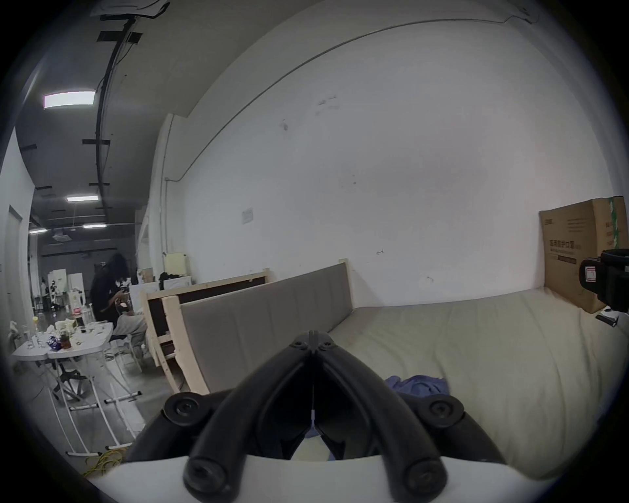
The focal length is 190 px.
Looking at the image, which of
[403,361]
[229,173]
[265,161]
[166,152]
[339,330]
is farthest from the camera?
[166,152]

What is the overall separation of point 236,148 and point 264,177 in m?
0.890

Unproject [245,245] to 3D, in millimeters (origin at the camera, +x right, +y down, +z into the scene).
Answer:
(-831, -85, 2130)

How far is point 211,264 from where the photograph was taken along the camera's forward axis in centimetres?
273.7

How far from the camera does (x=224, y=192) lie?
7.755 feet

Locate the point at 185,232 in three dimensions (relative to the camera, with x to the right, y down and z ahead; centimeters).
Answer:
(-283.7, -42.3, 345.0)

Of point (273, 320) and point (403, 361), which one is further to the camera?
point (273, 320)

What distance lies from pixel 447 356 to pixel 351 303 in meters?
0.887

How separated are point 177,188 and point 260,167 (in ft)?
10.603

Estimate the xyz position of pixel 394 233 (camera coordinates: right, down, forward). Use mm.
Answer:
(552, -131, 1212)

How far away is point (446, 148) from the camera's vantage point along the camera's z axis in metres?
0.929

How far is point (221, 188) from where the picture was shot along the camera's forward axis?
241.7 centimetres

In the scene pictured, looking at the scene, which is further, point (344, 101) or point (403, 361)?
point (344, 101)

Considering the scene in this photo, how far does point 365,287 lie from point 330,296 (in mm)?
385

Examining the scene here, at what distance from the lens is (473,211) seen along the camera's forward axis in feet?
2.926

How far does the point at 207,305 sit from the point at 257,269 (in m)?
1.567

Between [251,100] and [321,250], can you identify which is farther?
[251,100]

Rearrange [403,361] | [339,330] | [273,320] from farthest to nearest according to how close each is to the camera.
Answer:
1. [339,330]
2. [273,320]
3. [403,361]

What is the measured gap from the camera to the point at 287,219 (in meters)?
1.732

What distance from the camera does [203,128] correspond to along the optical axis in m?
2.795

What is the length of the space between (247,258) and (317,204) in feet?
3.679

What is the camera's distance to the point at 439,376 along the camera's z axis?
413 mm

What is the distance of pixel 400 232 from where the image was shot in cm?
118.8
